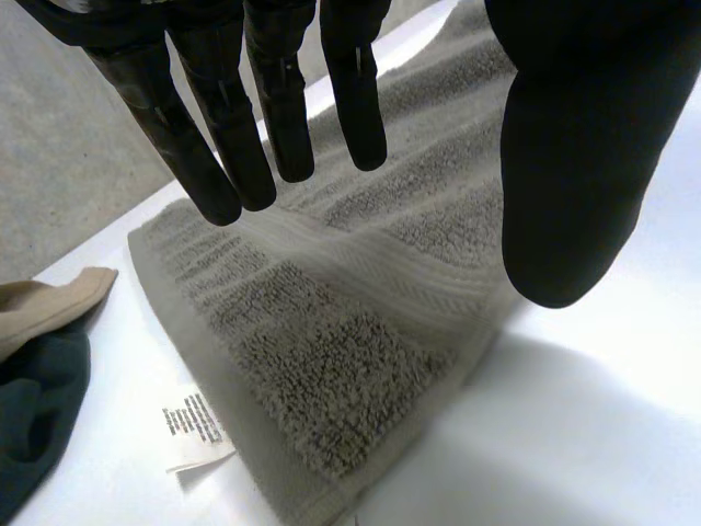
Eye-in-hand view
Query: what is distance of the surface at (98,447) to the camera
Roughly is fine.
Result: It's about 19 cm away.
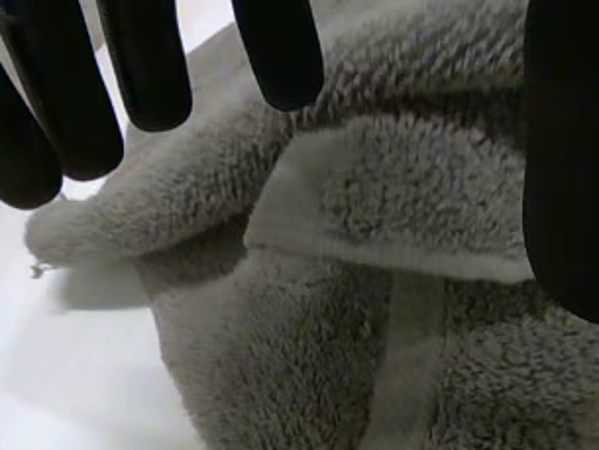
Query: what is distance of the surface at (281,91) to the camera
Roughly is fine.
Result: It's about 15 cm away.
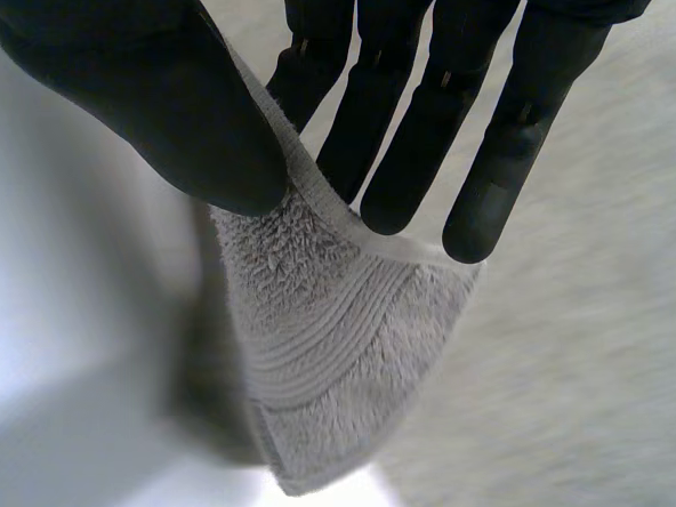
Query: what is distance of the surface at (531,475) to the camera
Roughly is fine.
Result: It's about 56 cm away.
